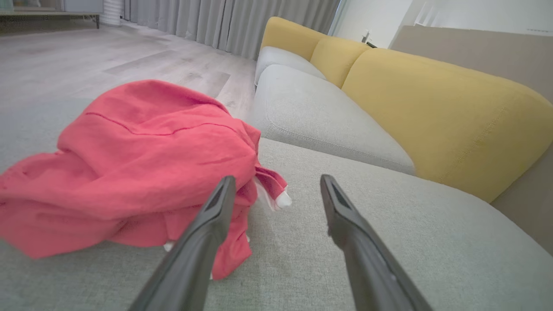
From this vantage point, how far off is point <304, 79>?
Approx. 1173 mm.
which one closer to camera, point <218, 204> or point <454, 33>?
Point <218, 204>.
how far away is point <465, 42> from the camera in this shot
Approx. 1027 mm.
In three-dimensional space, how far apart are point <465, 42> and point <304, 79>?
Approx. 843 mm.
